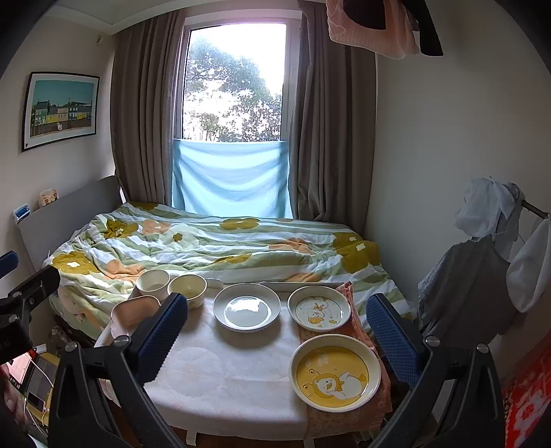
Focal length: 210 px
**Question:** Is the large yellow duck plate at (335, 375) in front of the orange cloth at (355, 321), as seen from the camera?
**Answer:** yep

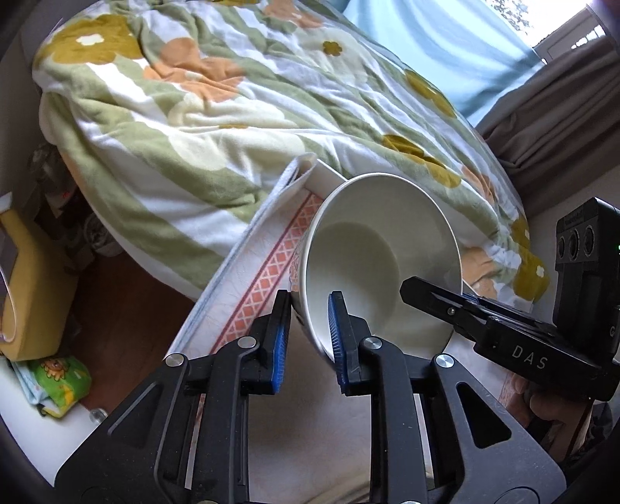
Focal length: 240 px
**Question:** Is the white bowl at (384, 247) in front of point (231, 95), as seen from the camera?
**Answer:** yep

